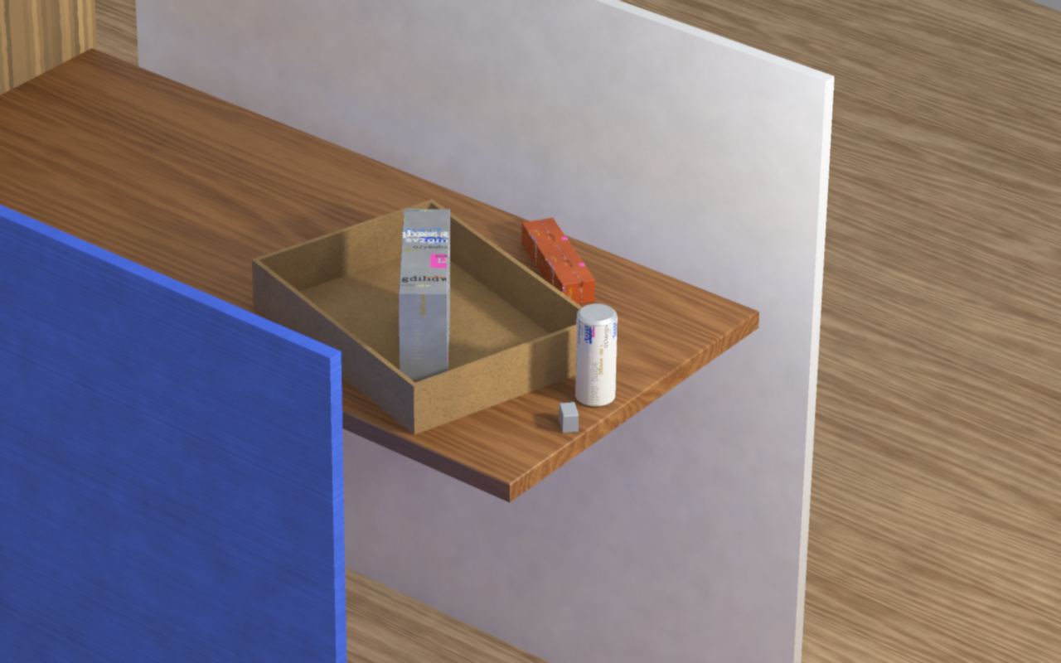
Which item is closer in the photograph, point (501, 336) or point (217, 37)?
point (501, 336)

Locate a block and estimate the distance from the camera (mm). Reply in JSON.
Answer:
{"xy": [569, 417], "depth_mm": 5122}

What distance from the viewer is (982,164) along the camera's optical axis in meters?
7.592

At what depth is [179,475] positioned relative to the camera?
4.861 metres

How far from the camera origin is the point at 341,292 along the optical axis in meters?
5.432

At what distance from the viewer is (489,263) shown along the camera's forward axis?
213.52 inches

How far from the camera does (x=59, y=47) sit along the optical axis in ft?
19.703

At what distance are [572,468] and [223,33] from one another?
0.867 m

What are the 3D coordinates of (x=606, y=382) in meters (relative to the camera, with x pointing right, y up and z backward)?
(0.101, -0.068, -5.169)

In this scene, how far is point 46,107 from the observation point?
19.355 ft

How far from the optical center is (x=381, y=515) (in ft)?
20.629

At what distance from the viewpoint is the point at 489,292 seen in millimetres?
5436

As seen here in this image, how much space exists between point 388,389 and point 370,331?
213mm

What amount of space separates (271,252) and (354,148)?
479 mm

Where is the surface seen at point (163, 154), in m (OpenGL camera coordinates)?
(-0.544, 0.262, -5.776)

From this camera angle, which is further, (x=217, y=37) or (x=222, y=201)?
(x=217, y=37)

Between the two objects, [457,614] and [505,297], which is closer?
[505,297]

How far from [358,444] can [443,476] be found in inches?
6.89
